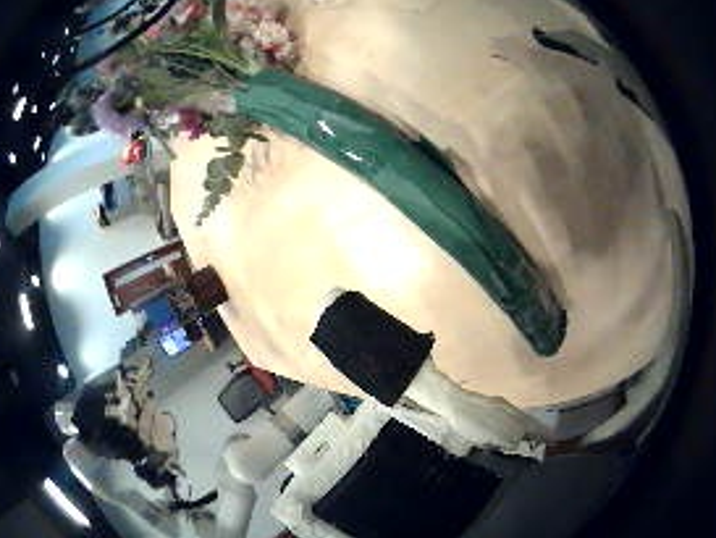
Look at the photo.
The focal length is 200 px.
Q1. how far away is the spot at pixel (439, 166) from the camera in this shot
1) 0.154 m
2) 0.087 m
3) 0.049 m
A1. 2)

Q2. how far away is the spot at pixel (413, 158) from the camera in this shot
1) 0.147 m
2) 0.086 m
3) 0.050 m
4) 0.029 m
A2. 2)

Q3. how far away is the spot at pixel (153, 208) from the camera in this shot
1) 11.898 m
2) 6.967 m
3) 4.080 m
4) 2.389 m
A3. 4)

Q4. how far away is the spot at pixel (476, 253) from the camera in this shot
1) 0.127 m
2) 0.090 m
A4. 2)

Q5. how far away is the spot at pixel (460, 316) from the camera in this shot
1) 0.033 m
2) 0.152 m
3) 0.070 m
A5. 2)

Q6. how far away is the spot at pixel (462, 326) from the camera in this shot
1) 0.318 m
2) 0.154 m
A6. 2)

